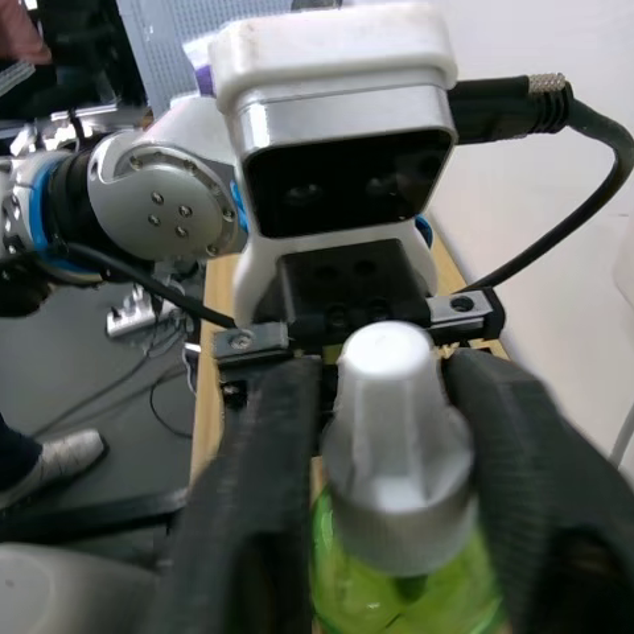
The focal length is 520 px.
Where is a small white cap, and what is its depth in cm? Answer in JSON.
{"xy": [398, 449], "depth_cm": 8.5}
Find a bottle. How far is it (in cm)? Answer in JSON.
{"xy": [400, 562], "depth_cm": 9.0}
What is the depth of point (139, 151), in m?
0.213
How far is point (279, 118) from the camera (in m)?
0.095
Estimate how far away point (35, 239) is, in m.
0.246
